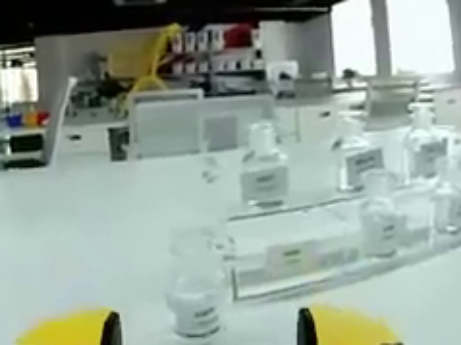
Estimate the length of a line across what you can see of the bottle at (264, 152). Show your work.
True span ≈ 8.6 cm
Endpoints: (264, 122), (264, 207)
Apparent span = 207 - 122 = 85 px
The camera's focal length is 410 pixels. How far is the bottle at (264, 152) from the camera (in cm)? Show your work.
Depth = focal length · true span / apparent span = 410 · 8.6 / 85 = 41.5 cm
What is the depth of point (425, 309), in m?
0.28
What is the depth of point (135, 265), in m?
0.45
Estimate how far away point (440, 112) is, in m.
2.79
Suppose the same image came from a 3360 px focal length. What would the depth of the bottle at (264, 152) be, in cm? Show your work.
Depth = focal length · true span / apparent span = 3360 · 8.6 / 85 = 340.0 cm
